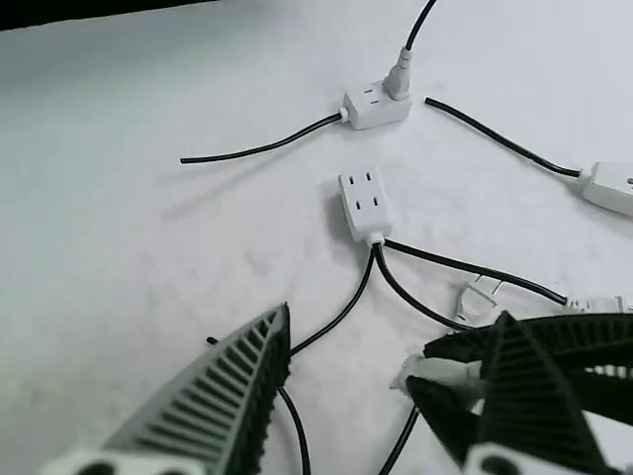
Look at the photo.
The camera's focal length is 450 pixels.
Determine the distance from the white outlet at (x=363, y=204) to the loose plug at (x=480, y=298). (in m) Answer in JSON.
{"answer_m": 0.096}
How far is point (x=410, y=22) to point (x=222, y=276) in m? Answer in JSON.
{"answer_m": 0.297}
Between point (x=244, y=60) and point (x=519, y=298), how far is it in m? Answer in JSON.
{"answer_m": 0.288}
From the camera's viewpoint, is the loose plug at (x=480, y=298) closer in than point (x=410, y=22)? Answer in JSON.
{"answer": true}
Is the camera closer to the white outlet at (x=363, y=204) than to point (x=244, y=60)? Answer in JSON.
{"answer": true}
